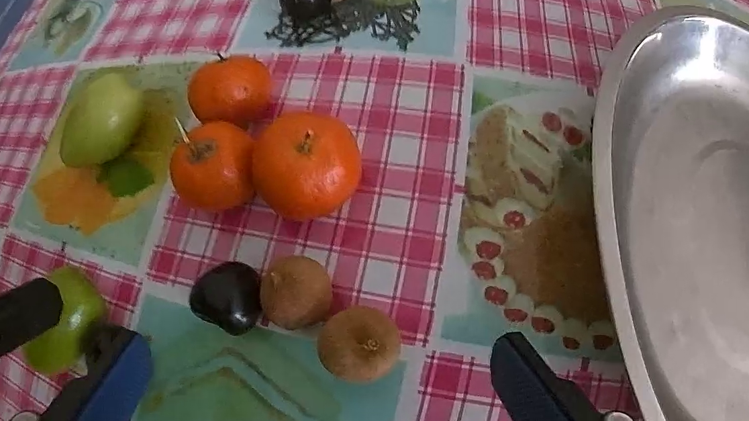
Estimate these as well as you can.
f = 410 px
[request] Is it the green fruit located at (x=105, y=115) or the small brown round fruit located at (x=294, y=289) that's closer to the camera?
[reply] small brown round fruit
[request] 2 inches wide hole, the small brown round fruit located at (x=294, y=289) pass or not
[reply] yes
